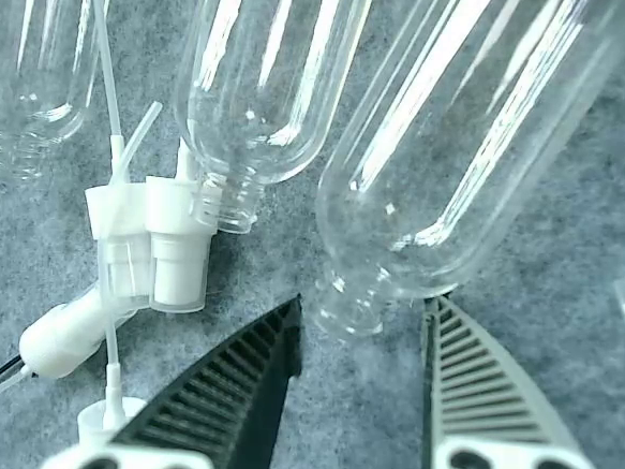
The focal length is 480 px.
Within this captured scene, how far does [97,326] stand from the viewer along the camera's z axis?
0.537 feet

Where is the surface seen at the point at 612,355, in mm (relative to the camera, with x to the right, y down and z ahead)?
(64, 26, 103)

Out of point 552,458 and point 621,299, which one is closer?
point 552,458

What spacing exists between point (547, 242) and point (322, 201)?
5.5 cm

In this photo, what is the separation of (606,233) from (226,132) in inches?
3.82

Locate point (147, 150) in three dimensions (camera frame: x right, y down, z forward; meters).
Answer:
(-0.052, -0.026, 0.152)

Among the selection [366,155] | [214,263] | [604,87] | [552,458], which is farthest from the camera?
[214,263]

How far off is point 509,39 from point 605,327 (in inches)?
2.60

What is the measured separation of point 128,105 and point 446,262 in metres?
0.108

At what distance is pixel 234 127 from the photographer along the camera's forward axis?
0.446ft

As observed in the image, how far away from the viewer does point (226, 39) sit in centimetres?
13.8

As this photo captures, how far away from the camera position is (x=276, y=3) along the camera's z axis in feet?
0.427

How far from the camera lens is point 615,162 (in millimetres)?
101

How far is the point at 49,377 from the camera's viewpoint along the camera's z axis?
0.572 ft

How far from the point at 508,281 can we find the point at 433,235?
0.020 m

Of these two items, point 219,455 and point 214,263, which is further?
point 214,263

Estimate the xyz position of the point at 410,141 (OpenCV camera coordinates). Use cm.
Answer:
(2.4, -2.3, 11.8)

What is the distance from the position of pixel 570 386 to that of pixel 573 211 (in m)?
0.039

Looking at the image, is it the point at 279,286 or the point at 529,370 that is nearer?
the point at 529,370

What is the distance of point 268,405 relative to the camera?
3.92 inches

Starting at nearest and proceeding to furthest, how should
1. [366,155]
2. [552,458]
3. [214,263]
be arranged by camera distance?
[552,458] → [366,155] → [214,263]

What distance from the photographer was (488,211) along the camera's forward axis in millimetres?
112

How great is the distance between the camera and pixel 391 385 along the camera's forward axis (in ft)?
0.403
